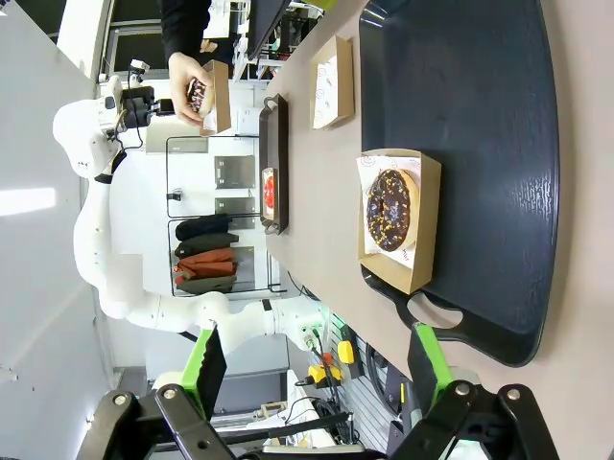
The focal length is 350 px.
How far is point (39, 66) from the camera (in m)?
1.914
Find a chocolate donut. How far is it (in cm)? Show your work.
Pixel: (393, 203)
Opposite edges: (389, 251), (395, 170)
Size in pixels = √((395 − 389)² + (251 − 170)²) = 81 px
Actual size ≈ 9.0 cm
Depth = focal length × actual size ÷ size in pixels = 350 × 9.0 ÷ 81 = 38.9 cm
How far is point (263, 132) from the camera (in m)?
1.131
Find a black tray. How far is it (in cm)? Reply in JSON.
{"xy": [457, 77], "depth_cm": 29.3}
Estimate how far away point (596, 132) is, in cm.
17.0
